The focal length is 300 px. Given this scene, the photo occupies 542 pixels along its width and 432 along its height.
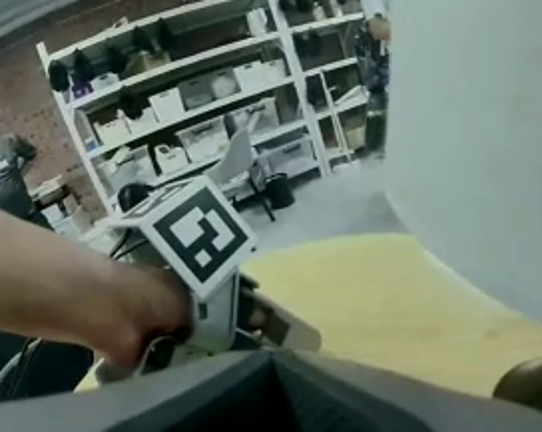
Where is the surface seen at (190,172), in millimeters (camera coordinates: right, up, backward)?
(-736, 398, -2672)

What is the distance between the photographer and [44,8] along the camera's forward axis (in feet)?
7.265

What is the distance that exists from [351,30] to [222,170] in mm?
2557

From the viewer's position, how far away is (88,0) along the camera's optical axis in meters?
2.406

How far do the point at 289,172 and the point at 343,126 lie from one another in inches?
36.28

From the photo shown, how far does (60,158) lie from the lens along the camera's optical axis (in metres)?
2.763

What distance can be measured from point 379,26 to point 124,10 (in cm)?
267.0

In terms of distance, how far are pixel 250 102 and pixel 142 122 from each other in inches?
40.00

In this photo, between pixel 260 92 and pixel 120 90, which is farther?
pixel 260 92

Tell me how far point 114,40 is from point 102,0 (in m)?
0.941

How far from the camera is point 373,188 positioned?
2451 millimetres

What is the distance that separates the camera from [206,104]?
2510 millimetres

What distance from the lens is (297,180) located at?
3.183 metres

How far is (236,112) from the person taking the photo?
2638 mm

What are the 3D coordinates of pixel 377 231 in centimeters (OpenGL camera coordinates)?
(69.0, -10.6, -189.3)

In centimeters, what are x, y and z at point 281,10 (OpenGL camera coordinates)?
(10.5, 191.7, -247.2)

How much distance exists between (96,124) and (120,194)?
1302 millimetres

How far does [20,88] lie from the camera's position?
7.981 ft

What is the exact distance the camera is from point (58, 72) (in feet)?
6.416

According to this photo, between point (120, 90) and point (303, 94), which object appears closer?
point (120, 90)

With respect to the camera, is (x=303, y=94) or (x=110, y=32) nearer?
(x=110, y=32)
